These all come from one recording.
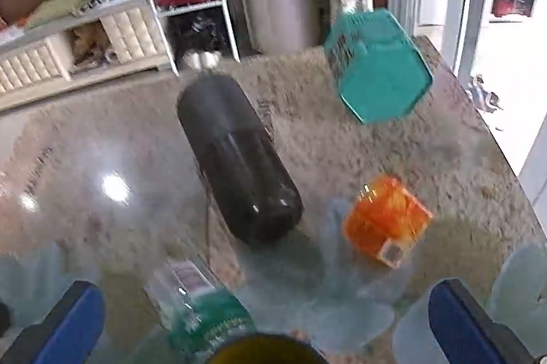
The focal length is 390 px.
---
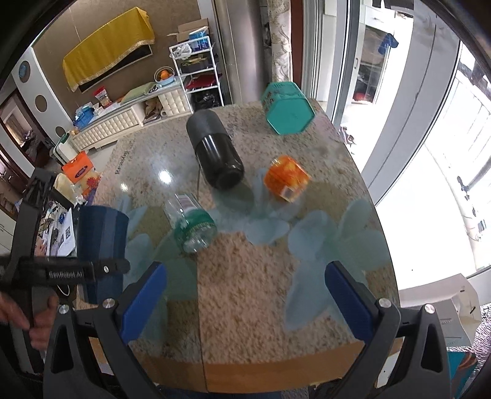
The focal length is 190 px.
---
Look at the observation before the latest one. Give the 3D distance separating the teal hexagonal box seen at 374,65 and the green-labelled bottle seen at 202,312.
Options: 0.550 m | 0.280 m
0.280 m
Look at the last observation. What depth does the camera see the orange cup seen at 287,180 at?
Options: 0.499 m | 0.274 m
0.274 m
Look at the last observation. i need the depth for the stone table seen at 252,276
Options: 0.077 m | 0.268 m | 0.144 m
0.268 m
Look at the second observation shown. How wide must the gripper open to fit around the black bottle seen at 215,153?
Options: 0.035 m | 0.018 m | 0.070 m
0.070 m
